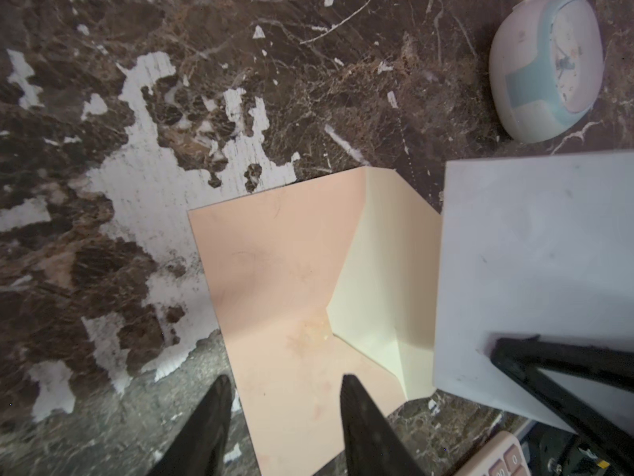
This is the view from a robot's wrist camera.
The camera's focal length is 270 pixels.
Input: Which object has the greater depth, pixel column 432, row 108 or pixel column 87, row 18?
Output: pixel column 432, row 108
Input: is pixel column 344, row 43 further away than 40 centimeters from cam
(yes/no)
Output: no
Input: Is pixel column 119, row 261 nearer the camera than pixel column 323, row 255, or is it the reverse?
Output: pixel column 119, row 261
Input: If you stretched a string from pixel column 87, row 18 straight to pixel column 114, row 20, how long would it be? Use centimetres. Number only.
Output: 1.0
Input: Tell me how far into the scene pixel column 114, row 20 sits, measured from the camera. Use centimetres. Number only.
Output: 10.4
